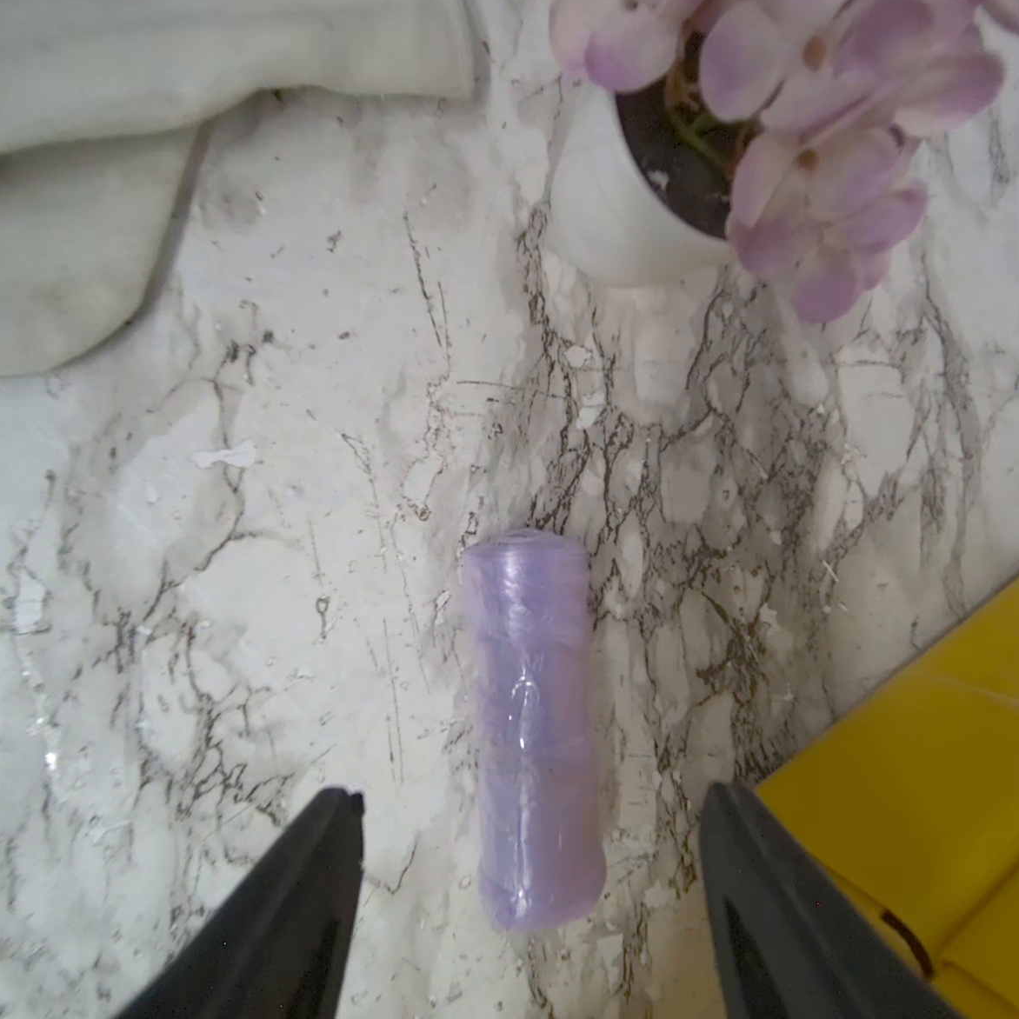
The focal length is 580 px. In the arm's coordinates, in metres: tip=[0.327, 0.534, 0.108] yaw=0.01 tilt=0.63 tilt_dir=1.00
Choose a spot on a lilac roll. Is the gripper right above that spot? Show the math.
Lilac roll: pixel (522, 571)
Spot straight below the gripper: (411, 683)
Error right in the image: about 0.022 m
Error up in the image: about 0.034 m
Image right, in the arm's axes = (cos(yaw), sin(yaw)) = (cos(0.01), sin(0.01)) = (1.000, 0.010)
Image up, in the arm's axes = (-sin(yaw), cos(yaw)) = (-0.010, 1.000)
Move = error right * image right + error up * image up = 0.022 * (1.000, 0.010) + 0.034 * (-0.010, 1.000) = (0.022, 0.034) m
Goal = tip + move = (0.327, 0.534) + (0.022, 0.034) = (0.349, 0.568) m
Distance to move = sqrt(0.022^2 + 0.034^2) = 0.040 m
Lined up (within 0.02 m)? 0.040 >= 0.02, so no
